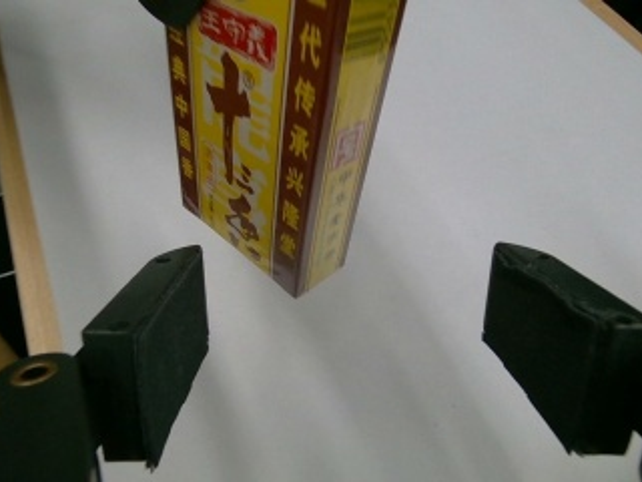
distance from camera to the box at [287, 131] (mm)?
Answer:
110mm.
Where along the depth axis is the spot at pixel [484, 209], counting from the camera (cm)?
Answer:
27cm.
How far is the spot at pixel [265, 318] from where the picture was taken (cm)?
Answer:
21cm.
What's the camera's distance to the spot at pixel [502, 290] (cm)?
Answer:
9cm.
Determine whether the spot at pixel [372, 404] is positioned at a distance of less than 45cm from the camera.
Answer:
Yes.
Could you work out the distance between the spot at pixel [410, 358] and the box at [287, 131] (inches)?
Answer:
6in.
